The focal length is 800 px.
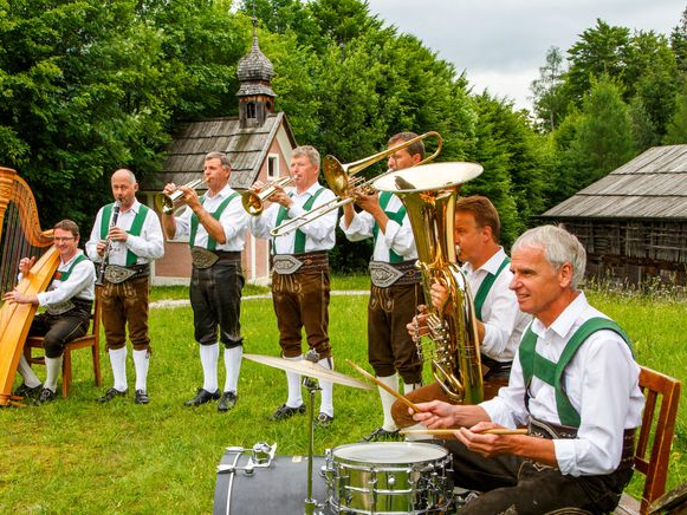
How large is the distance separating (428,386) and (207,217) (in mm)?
2866

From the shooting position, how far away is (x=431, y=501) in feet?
10.4

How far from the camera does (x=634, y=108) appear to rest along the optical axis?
4854 cm

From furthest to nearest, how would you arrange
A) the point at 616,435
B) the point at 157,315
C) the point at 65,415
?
the point at 157,315
the point at 65,415
the point at 616,435

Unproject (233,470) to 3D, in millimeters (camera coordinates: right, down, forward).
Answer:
(-521, 1011, 3771)

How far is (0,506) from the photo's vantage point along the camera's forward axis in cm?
503

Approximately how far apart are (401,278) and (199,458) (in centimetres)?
198

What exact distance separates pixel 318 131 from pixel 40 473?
23.3 m

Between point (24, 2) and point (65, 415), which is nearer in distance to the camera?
point (65, 415)

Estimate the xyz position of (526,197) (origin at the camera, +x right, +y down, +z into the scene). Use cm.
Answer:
(893, -291, 3962)

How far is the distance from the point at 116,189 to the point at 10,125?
12250 mm

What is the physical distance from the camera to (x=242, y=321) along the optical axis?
13328mm

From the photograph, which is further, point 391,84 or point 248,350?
point 391,84

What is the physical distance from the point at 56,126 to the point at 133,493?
48.0 ft

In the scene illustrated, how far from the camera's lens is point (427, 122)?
100 feet

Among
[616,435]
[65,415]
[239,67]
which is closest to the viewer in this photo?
[616,435]

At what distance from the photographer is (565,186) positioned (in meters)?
43.4

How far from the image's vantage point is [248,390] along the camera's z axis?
7.86 m

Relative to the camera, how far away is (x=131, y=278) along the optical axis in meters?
7.24

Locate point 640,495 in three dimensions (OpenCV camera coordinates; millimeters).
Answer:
(1749, 1407, 4825)

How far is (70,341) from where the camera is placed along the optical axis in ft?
24.7

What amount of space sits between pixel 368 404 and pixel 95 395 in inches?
107

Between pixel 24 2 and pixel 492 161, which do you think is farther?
pixel 492 161
